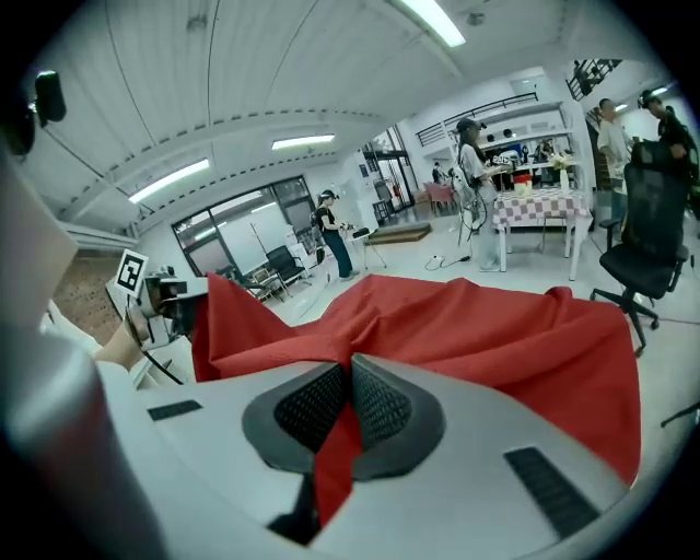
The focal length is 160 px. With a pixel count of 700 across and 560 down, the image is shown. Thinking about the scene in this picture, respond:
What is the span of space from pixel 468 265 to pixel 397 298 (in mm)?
1849

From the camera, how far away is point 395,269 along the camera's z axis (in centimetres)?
250.0

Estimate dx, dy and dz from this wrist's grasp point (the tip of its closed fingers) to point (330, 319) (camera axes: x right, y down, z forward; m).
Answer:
(-0.059, 0.087, 0.394)

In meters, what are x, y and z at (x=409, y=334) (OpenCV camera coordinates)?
(0.125, 0.128, 0.336)

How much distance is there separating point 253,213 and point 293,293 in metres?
2.202

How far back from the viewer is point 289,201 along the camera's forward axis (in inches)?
157.43

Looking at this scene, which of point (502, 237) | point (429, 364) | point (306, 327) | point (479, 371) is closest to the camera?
point (479, 371)

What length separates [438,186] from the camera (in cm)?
356.2

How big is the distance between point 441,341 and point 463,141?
5.868ft

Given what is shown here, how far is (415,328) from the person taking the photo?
343mm

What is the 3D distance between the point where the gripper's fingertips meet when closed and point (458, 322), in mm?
307

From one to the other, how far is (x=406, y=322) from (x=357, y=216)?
4.350 m

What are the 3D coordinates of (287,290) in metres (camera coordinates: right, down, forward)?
(-1.343, 0.320, 3.281)

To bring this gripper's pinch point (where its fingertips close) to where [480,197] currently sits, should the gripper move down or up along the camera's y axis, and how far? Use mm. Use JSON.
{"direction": "up", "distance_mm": 775}

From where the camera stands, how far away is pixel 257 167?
10.036ft

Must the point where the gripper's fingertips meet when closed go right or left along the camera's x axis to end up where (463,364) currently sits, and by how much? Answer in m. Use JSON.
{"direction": "right", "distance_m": 0.191}

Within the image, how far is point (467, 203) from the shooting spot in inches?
53.51

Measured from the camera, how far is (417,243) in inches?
123.58

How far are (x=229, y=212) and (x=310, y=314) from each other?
3.139m

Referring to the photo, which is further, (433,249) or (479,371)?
(433,249)

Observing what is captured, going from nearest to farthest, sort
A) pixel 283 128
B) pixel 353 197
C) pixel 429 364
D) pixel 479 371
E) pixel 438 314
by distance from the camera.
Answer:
pixel 479 371
pixel 429 364
pixel 438 314
pixel 283 128
pixel 353 197

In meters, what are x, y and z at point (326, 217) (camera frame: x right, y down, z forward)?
(-0.402, -0.914, 2.512)

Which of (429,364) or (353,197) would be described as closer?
(429,364)

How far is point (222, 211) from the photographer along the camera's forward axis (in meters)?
3.094

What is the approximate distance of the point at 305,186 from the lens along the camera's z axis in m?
4.136

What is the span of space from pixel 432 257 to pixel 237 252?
13.156 feet

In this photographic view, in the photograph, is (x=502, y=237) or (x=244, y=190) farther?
(x=244, y=190)
